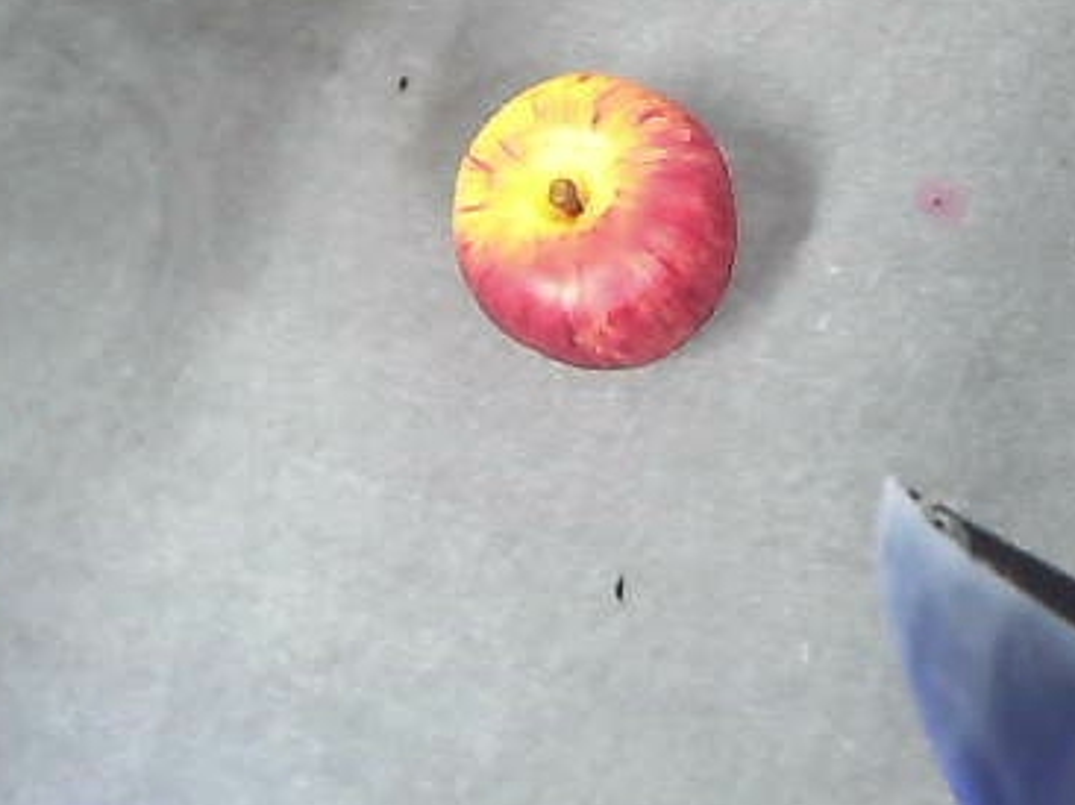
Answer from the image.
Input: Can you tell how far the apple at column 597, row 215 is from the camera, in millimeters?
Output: 313
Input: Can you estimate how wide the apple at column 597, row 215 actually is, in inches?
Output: 2.7
